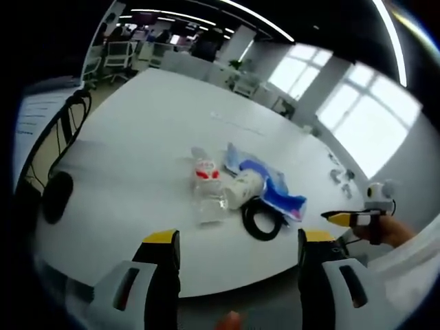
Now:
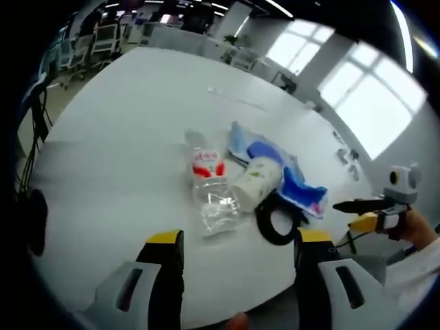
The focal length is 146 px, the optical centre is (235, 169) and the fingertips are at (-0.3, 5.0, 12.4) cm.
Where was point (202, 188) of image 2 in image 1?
[201, 186]
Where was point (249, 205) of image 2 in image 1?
[235, 204]
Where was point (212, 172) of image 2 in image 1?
[209, 175]
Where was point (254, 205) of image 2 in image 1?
[239, 204]
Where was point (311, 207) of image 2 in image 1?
[291, 213]
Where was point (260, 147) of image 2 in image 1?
[249, 163]
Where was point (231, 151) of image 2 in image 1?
[226, 165]
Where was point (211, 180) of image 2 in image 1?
[208, 182]
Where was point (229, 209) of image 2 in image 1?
[220, 204]
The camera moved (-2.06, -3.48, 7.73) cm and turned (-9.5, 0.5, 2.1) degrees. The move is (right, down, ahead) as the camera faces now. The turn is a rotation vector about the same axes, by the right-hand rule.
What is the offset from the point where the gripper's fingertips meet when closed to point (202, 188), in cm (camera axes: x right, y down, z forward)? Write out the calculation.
In image 1: (201, 186)
Lens distortion: small
Corrected for the turn = (201, 186) rotated by (9.5, -0.5, -2.1) degrees = (200, 163)
Parallax in y = 163 - 188 = -25 px
Pixels from centre = 163 - 169 = -6 px
Depth = (focal length * move down - pixels from centre * move ahead) / parallax = (146 * (-3.48) - (-6) * 7.73) / (-25) = (-508.08 - (-46.38)) / (-25) = -461.7 / (-25) = 18.5 cm
Right of the camera = (x - centre x) * depth / focal length = (202 - 235) * 18.5 / 146 = -4.2 cm
Down from the camera = (y - centre y) * depth / focal length = (188 - 169) * 18.5 / 146 = 2.4 cm
From the fingertips = (right, down, depth) - fingertips = (-4.2, 2.4, 18.5) - (-0.3, 5.0, 12.4) = (-3.9, -2.6, 6.1) cm
Would the fingertips close on that exact spot? no
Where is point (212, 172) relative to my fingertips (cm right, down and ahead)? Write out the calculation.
In image 1: (209, 175)
Lens distortion: small
Corrected for the turn = (209, 175) rotated by (9.5, -0.5, -2.1) degrees = (207, 152)
Parallax in y = 152 - 172 = -20 px
Pixels from centre = 152 - 169 = -17 px
Depth = (focal length * move down - pixels from centre * move ahead) / parallax = (146 * (-3.48) - (-17) * 7.73) / (-20) = (-508.08 - (-131.41)) / (-20) = -376.67 / (-20) = 18.8 cm
Right of the camera = (x - centre x) * depth / focal length = (212 - 235) * 18.8 / 146 = -3.0 cm
Down from the camera = (y - centre y) * depth / focal length = (172 - 169) * 18.8 / 146 = 0.4 cm
From the fingertips = (right, down, depth) - fingertips = (-3.0, 0.4, 18.8) - (-0.3, 5.0, 12.4) = (-2.7, -4.6, 6.4) cm
Would the fingertips close on that exact spot? no
